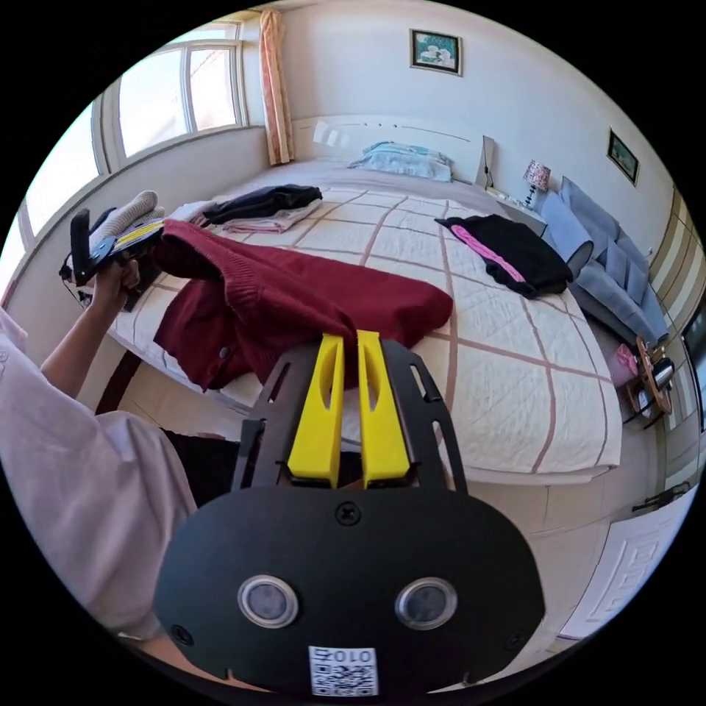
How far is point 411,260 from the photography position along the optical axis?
0.413 meters

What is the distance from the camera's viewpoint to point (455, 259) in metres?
0.429

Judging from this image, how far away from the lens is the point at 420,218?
1.878 feet

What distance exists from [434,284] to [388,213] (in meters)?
0.406

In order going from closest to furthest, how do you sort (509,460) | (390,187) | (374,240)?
(509,460)
(374,240)
(390,187)

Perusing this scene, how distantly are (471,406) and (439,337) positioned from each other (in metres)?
0.111

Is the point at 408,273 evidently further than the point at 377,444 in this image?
Yes

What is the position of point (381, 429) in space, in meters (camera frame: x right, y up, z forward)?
(0.011, -0.025, 0.072)

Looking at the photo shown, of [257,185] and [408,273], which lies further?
[257,185]

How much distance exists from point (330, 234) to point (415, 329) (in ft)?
1.222

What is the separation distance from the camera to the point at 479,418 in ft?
0.784

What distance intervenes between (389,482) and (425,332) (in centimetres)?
26.5

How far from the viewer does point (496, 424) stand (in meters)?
0.232

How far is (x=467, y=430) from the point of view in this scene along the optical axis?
24.0 cm

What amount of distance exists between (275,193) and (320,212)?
0.188 metres

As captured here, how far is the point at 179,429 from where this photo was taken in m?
0.765

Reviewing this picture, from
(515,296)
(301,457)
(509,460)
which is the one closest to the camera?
(301,457)

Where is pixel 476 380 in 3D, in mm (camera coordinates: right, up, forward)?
(174, -29, 257)

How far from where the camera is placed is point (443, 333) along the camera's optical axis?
11.73 inches

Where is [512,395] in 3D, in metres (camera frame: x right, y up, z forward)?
(0.233, -0.051, 0.242)

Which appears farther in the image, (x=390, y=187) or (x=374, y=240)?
(x=390, y=187)

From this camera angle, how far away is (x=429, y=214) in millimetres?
605

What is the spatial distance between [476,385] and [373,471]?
25.4cm
